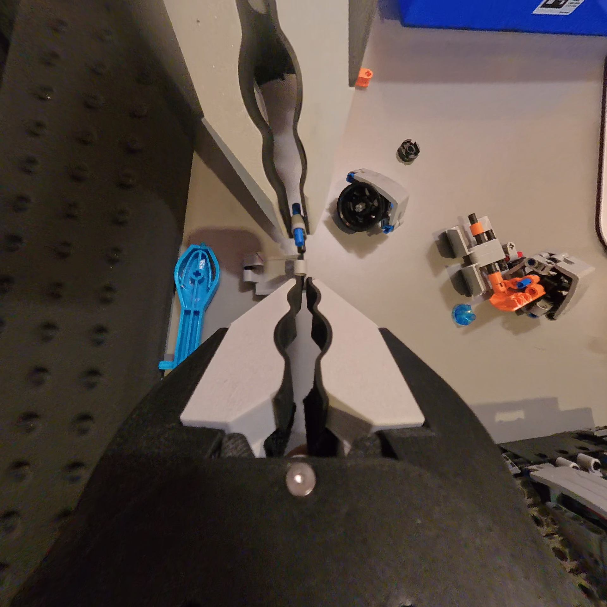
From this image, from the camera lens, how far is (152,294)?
143mm

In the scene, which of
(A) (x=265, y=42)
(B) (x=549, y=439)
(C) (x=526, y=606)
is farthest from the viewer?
(B) (x=549, y=439)

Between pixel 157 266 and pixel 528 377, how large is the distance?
0.902ft

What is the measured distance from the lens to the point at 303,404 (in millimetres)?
166

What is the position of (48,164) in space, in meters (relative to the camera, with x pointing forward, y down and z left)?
(0.137, -0.074, 0.136)

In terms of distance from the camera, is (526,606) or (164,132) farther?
(164,132)

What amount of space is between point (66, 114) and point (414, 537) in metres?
0.229

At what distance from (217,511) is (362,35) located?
0.144m

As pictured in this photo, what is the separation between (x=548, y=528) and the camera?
4.92 inches

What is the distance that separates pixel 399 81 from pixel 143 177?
0.693 feet

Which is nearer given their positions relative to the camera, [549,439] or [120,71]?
[120,71]

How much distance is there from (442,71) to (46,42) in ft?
0.908

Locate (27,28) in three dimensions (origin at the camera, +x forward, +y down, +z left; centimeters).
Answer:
(14.2, -15.3, 15.3)

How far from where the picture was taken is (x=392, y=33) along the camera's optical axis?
0.211m

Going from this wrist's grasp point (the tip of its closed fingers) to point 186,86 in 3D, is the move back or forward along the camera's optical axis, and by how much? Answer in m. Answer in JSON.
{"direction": "back", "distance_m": 0.052}

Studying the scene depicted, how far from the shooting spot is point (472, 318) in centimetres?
18.9

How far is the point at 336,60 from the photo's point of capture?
0.094 metres

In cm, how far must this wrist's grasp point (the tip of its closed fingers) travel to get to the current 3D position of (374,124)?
14.4

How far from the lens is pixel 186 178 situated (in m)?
0.163

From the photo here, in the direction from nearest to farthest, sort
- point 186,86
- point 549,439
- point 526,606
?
point 526,606, point 186,86, point 549,439

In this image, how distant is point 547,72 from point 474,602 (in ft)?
1.259

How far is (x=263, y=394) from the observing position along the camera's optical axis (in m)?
0.070

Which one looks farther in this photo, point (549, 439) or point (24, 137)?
point (549, 439)

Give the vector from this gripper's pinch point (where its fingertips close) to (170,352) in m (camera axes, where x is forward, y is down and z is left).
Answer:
(0.003, 0.044, 0.082)

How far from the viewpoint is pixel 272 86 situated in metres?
0.187

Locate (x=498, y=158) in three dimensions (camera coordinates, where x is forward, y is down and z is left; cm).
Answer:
(21.6, -12.3, -16.5)

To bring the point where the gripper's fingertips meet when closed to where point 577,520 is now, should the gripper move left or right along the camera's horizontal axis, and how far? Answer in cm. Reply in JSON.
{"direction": "right", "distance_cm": 13.5}
